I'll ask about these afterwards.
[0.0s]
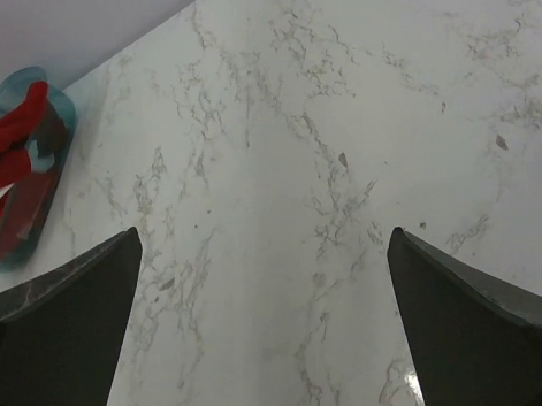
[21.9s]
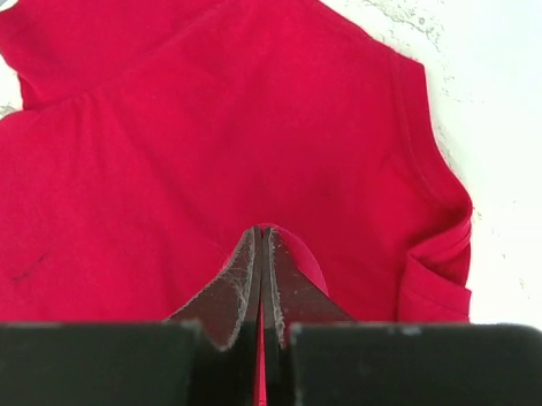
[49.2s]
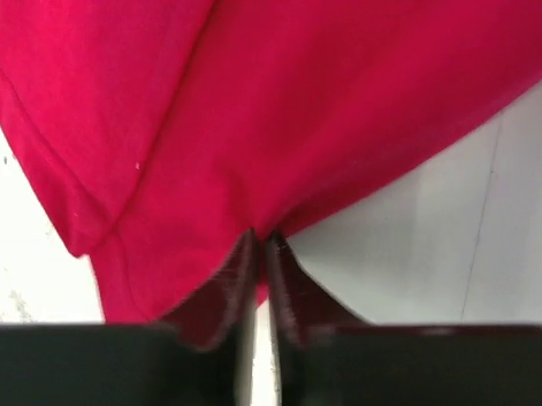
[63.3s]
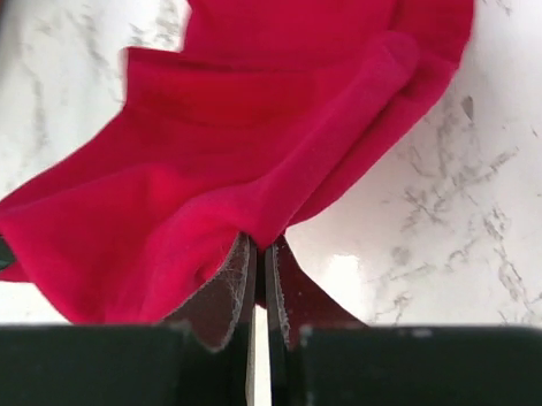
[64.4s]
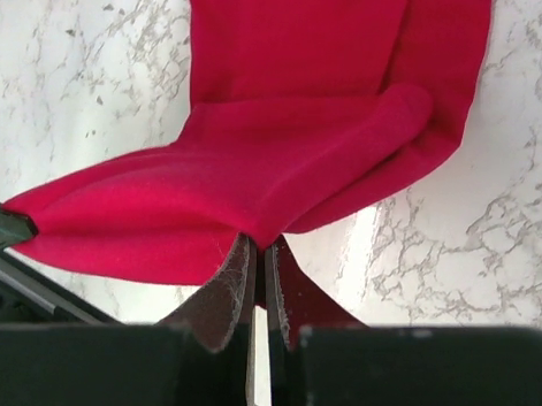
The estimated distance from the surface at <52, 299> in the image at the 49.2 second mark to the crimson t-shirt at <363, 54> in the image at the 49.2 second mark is 23.6 cm.
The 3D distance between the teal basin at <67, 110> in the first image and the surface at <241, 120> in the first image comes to 39.9 cm.
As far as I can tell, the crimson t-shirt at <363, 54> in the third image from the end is 11.5 cm from the camera.
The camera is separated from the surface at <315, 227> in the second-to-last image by 33.5 cm.
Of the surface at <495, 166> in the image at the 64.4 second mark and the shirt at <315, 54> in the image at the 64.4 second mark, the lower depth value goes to the surface at <495, 166> in the image at the 64.4 second mark.
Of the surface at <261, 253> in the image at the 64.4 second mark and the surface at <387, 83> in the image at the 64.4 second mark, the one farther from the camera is the surface at <387, 83> in the image at the 64.4 second mark.
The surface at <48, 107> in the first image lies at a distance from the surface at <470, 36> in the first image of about 58.1 cm.
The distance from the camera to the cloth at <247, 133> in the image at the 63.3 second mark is 31.1 cm.
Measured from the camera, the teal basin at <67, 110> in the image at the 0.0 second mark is 74.2 cm away.
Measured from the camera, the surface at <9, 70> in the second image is 35.8 cm away.
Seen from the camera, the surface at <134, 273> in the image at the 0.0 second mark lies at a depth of 14.6 cm.
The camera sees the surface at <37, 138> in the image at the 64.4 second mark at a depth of 51.7 cm.
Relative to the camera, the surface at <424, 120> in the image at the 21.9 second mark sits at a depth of 29.0 cm.
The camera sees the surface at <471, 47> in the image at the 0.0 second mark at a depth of 35.0 cm.
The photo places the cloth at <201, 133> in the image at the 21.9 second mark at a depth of 32.3 cm.
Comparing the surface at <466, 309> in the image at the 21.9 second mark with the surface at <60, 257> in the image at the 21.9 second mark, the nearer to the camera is the surface at <466, 309> in the image at the 21.9 second mark.
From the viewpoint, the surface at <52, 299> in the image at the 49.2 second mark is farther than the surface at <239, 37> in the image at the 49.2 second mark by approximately 12.9 cm.
